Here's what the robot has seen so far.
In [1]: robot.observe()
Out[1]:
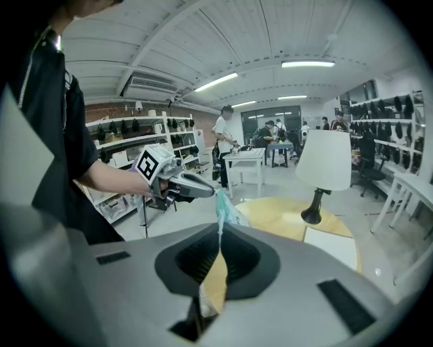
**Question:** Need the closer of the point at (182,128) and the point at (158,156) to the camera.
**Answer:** point at (158,156)

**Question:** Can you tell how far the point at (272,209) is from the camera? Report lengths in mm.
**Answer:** 473

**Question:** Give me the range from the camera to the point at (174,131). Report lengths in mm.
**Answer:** 2805

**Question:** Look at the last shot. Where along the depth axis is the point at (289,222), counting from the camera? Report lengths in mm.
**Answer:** 370

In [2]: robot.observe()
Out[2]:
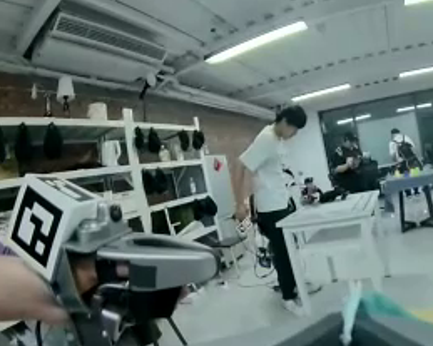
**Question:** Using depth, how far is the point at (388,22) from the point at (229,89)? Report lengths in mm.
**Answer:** 3221

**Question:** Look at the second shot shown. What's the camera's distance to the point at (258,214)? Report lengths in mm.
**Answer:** 1864

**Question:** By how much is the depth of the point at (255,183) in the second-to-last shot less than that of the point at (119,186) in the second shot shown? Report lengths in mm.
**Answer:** 700

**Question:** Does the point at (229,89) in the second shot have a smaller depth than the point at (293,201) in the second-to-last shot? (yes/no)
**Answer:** No

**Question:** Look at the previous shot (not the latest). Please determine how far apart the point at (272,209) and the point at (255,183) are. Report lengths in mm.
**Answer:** 1928

